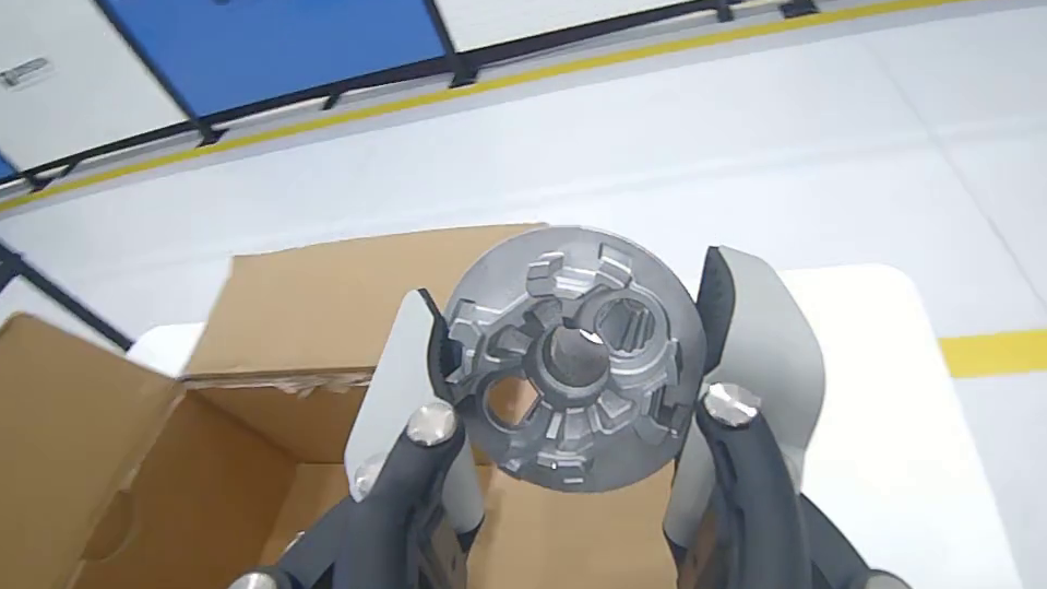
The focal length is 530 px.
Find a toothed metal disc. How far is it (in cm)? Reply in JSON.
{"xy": [564, 401], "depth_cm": 11.1}
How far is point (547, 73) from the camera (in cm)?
227.7
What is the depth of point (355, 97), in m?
2.58
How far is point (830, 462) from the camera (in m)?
0.40
